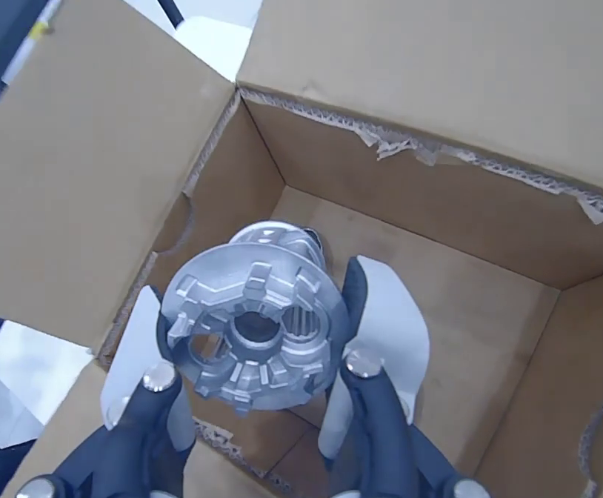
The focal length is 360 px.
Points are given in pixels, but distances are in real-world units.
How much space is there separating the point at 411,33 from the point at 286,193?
0.219m

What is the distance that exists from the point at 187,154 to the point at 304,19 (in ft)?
0.420

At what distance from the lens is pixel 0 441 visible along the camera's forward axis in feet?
3.506

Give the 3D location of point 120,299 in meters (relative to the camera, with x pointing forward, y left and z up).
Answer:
(0.252, 0.135, -0.040)

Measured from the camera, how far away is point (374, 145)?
0.256 metres

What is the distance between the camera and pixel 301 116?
263 millimetres

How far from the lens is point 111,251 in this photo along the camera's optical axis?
246 mm

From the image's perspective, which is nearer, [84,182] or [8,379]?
[84,182]

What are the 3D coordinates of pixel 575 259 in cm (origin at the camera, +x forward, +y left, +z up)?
(26.9, -20.0, -0.9)

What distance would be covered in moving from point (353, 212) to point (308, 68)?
173mm

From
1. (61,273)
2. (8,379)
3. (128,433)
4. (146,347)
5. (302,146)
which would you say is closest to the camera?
(128,433)

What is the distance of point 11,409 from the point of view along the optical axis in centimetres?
110.3

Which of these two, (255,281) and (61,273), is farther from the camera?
(61,273)

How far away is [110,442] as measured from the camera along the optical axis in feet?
0.216

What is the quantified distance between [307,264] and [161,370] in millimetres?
47

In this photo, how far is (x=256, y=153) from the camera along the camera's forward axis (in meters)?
0.335

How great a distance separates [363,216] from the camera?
39.1 centimetres

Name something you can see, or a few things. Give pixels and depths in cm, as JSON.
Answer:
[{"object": "flanged metal hub", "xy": [221, 303], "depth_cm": 10.2}, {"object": "cardboard box", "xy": [475, 64], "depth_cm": 22.2}]
